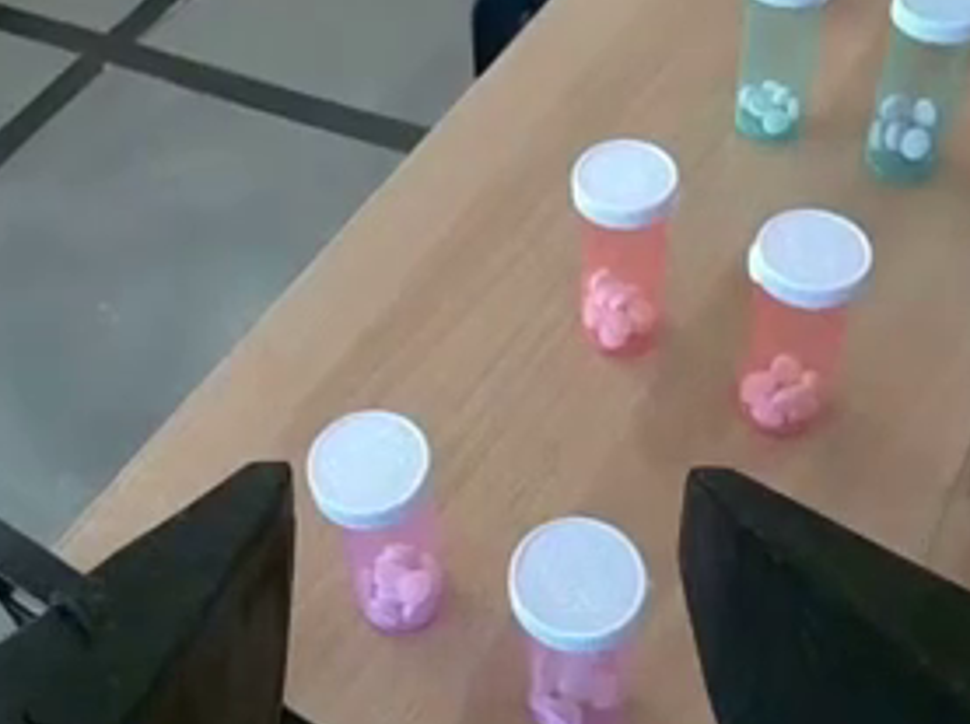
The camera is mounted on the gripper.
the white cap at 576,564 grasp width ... 0.026 metres
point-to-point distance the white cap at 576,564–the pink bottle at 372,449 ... 0.050 metres
